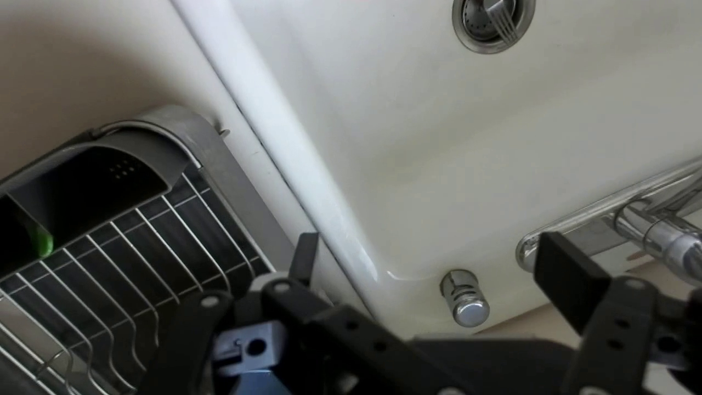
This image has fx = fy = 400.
1. The chrome cap: how wide? A rough figure will do. Tell me briefly.
0.04 m, roughly.
2. The chrome cap — how long is it? A rough figure will do. Answer in a sentence.
I make the chrome cap about 0.07 m.
